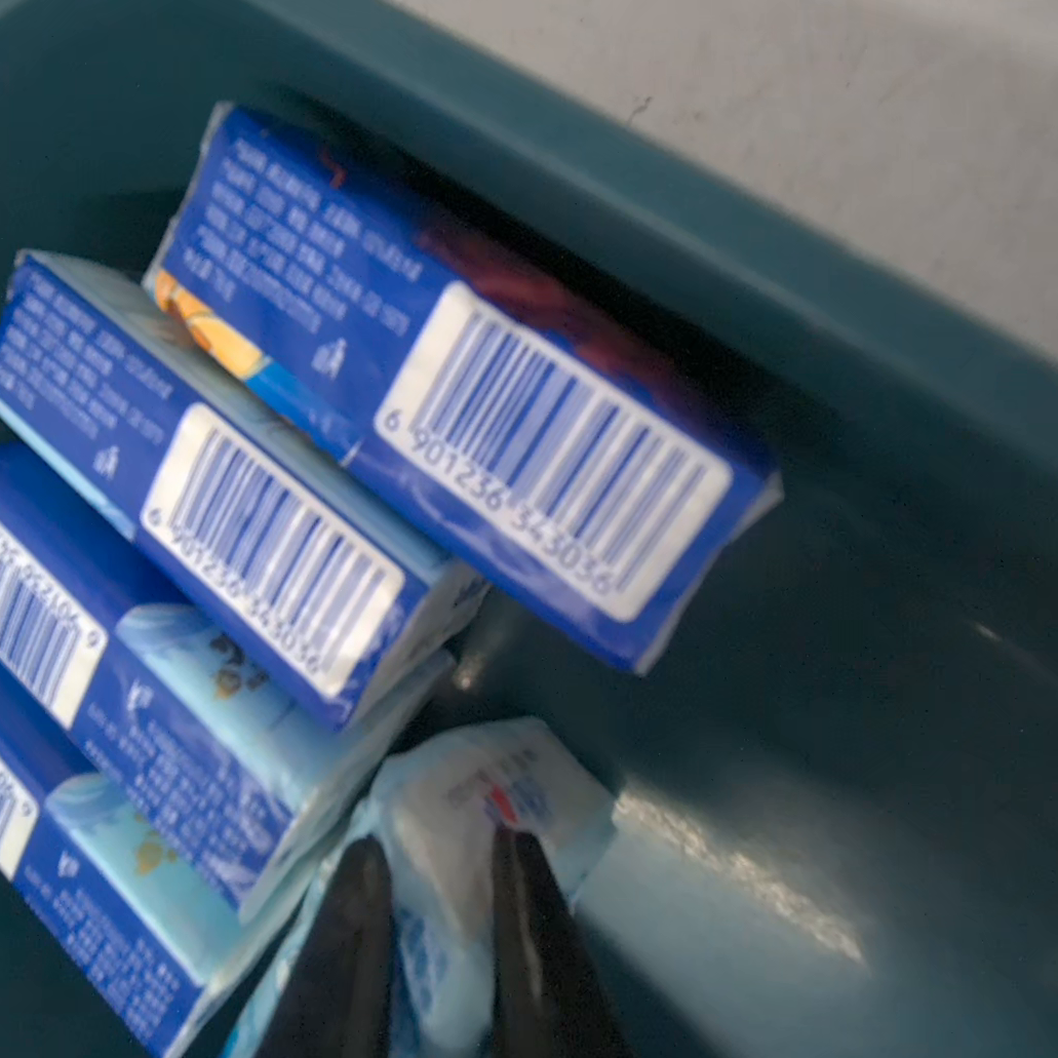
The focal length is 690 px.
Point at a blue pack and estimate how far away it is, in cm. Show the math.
Pixel: (519, 426)
Edge pixels: (190, 187), (711, 565)
Size in the image = √((711 − 190)² + (565 − 187)²) = 644 px
Actual size ≈ 7.4 cm
Depth = focal length × actual size ÷ size in the image = 690 × 7.4 ÷ 644 = 7.9 cm
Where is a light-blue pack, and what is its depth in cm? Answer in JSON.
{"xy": [136, 918], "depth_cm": 9.9}
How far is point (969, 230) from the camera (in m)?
0.099
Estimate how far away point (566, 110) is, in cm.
6.0
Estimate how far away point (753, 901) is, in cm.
12.0
